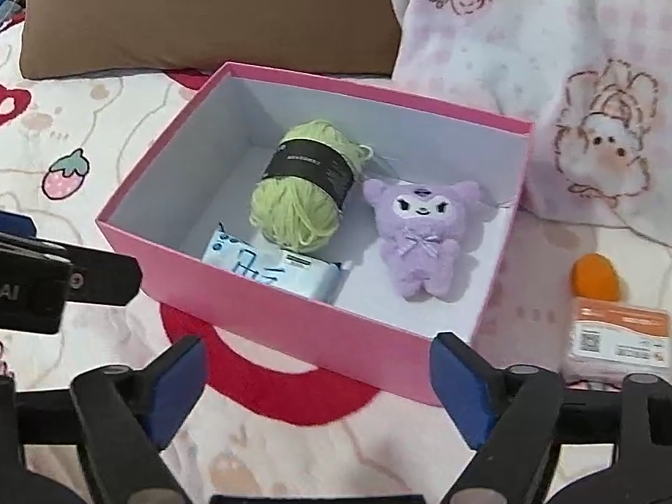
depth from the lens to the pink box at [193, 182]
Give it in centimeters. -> roughly 50 cm
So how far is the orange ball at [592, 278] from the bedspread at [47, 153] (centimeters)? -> roughly 61 cm
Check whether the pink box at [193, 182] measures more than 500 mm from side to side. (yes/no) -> no
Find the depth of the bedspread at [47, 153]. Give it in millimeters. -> roughly 620 mm
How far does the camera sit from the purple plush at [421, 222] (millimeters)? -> roughly 443 mm
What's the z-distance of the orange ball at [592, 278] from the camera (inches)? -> roughly 16 in
